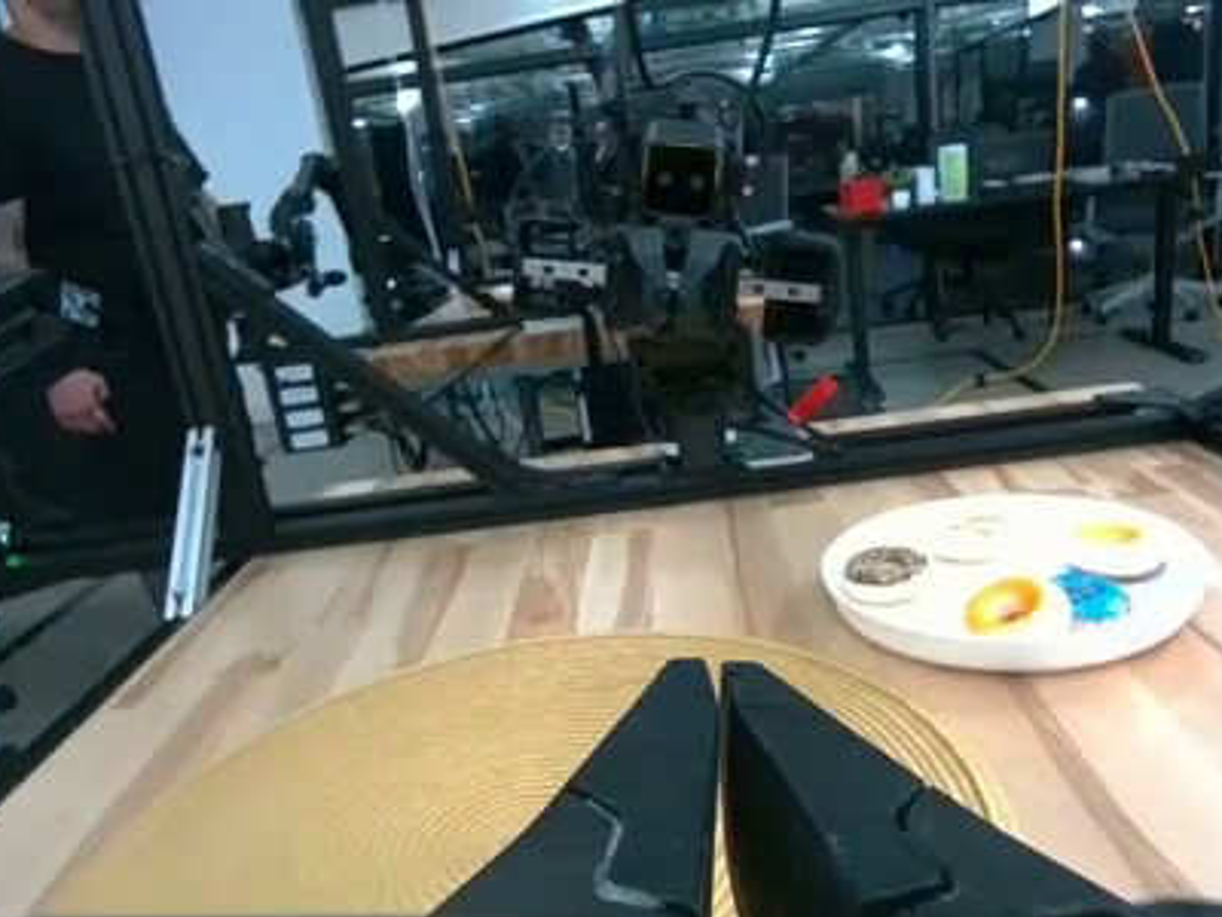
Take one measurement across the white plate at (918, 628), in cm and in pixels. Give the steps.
True size: about 18.9 cm
Edges: (823, 583), (1208, 583)
Size in the image = 1208 - 823 = 385 px
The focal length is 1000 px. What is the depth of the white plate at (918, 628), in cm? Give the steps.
Depth = focal length * true size / size in the image = 1000 * 18.9 / 385 = 49.1 cm
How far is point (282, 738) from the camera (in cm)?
49.9
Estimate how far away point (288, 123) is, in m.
2.87
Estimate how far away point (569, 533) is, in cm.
73.9
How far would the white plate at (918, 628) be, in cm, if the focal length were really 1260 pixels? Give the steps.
Depth = focal length * true size / size in the image = 1260 * 18.9 / 385 = 61.9 cm
